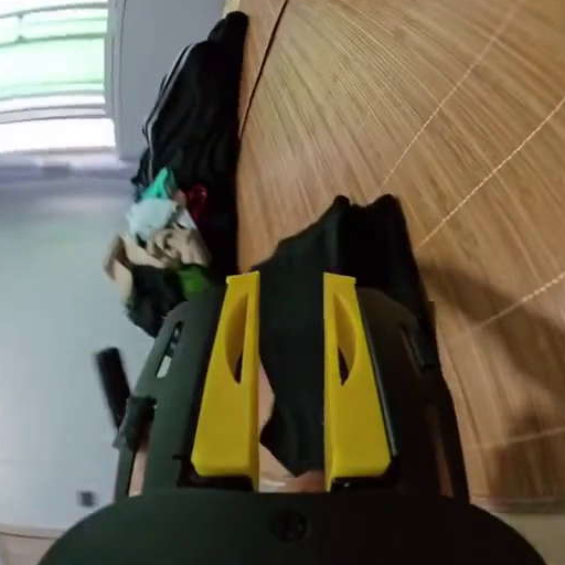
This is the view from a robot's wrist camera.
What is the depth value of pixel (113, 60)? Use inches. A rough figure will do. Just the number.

57

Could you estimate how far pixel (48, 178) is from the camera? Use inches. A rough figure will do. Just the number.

79

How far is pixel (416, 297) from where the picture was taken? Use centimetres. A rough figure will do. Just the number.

19

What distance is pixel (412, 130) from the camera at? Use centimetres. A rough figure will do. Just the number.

19

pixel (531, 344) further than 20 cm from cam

No.

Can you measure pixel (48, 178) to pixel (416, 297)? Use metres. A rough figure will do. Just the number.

2.82

